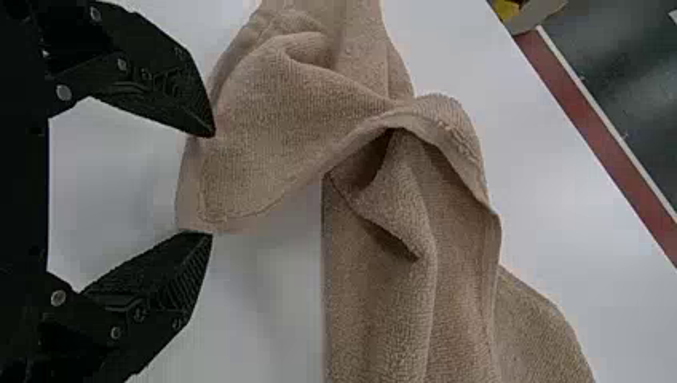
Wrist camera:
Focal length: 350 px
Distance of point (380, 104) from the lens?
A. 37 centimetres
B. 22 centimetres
B.
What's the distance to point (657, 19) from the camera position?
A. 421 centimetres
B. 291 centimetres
A.
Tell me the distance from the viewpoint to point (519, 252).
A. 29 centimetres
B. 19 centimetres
A.
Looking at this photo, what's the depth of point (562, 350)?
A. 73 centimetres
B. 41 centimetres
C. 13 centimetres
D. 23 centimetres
D.
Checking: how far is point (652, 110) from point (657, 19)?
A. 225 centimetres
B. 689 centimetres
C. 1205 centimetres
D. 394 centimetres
A.
